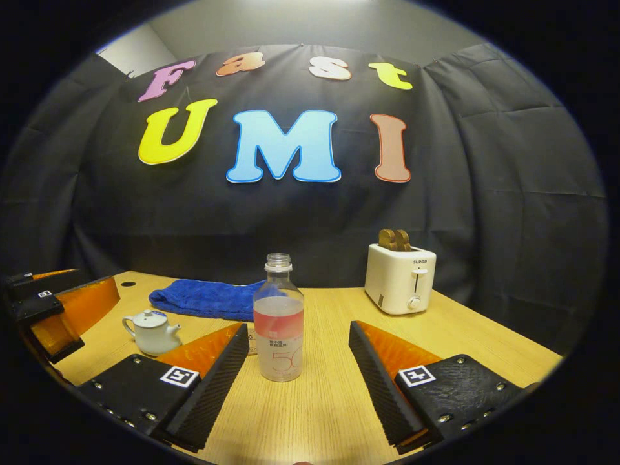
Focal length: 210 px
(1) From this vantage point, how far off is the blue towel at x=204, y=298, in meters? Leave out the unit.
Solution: 0.400
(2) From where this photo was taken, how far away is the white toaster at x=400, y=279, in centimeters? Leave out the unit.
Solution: 37.6
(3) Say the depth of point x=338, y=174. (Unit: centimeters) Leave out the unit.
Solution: 59.1
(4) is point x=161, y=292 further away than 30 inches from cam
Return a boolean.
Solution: false
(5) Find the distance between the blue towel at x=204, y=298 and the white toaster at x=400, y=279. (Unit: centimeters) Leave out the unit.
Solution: 42.2
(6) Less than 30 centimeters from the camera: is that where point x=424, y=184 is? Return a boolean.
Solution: false
